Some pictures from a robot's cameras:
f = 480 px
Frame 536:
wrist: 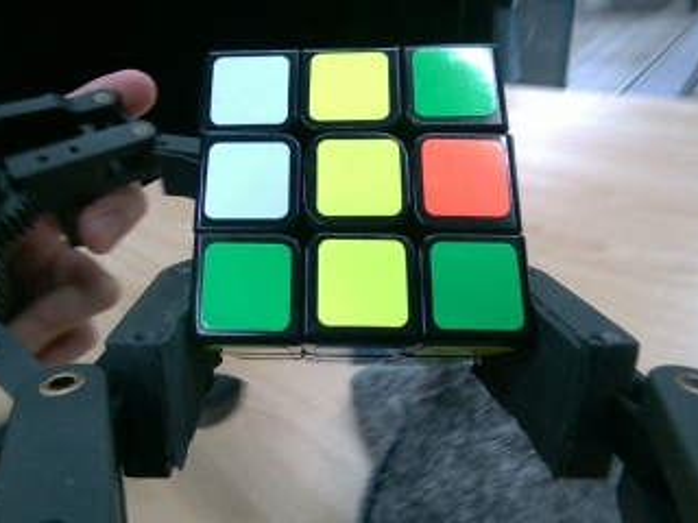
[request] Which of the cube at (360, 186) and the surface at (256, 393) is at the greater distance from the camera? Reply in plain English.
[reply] The more distant is the surface at (256, 393).
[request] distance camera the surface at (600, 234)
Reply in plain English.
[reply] Around 32.5 cm.
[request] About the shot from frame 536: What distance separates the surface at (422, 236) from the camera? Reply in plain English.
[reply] Roughly 8.2 cm.
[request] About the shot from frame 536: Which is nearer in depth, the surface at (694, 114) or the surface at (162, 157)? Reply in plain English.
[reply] the surface at (162, 157)
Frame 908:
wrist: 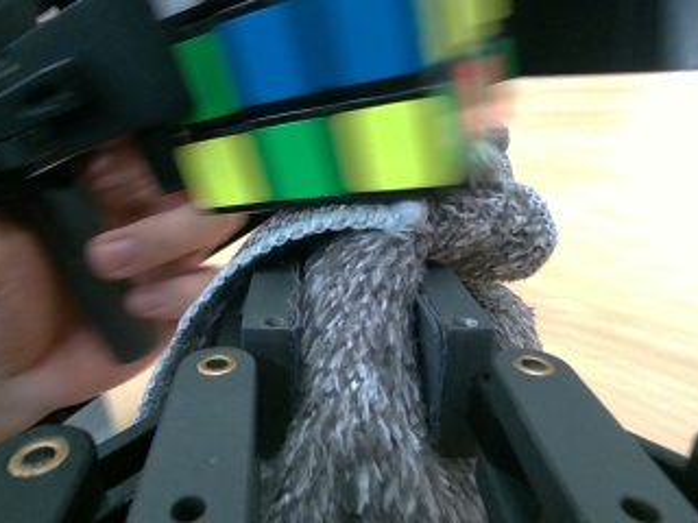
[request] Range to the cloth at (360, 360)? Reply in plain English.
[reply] 7.3 cm, roughly.
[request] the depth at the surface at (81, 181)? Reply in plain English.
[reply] I'd estimate 15.8 cm.
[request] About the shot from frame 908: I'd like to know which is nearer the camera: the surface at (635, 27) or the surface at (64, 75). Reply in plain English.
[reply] The surface at (64, 75) is nearer.
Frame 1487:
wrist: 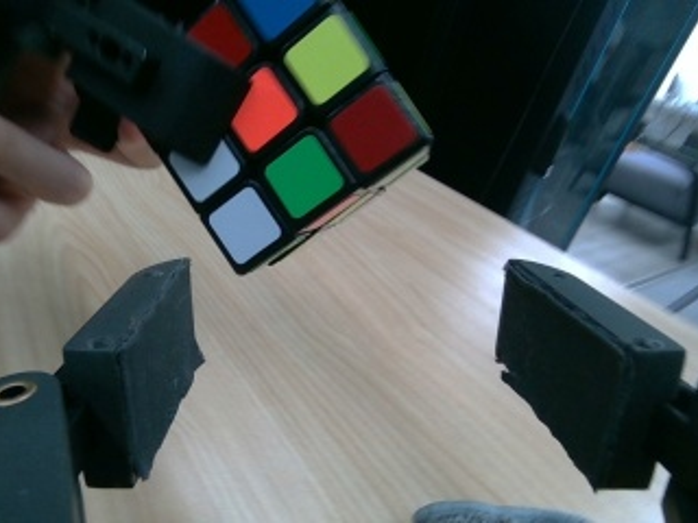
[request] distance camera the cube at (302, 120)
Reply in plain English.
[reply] The camera is 10.6 cm from the cube at (302, 120).
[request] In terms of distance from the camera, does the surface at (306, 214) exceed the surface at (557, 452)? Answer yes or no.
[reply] No.
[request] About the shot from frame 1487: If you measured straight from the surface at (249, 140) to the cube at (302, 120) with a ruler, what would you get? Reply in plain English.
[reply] My estimate is 1.3 cm.
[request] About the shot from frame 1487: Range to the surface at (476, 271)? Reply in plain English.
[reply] The surface at (476, 271) sits about 43.3 cm away.
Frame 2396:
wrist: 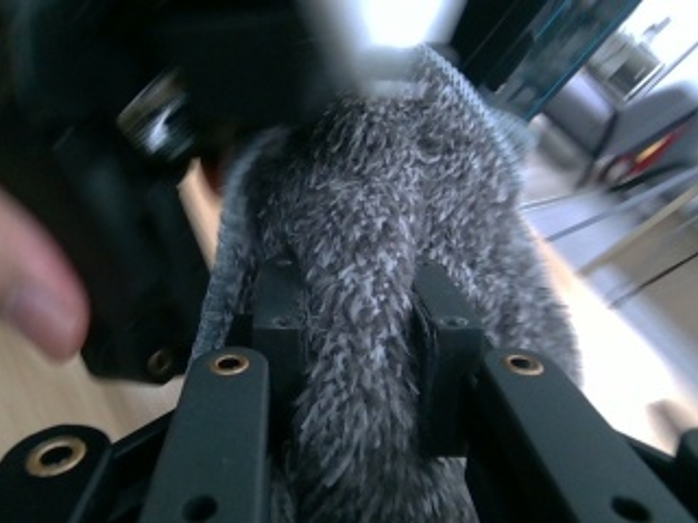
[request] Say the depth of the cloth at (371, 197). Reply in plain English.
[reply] 9.4 cm.
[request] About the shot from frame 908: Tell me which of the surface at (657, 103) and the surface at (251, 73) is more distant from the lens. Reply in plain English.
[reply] It would be the surface at (657, 103).
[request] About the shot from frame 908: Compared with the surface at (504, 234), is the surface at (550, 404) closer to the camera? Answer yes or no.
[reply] Yes.
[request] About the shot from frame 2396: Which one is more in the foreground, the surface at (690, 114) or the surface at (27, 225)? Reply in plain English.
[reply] The surface at (27, 225), I think.
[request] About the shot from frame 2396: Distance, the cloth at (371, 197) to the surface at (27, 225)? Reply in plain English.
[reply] roughly 6.7 cm
